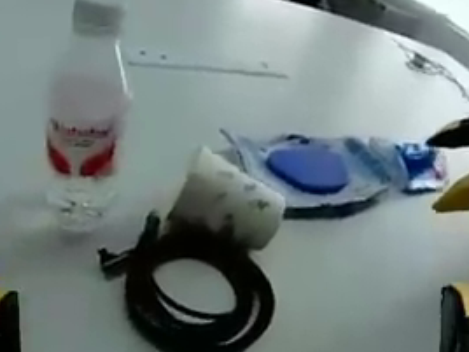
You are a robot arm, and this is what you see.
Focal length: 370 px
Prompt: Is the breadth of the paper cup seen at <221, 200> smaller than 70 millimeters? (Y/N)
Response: Y

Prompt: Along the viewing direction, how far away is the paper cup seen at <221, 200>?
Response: 27.2 centimeters

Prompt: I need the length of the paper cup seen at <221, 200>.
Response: 8.1 centimeters

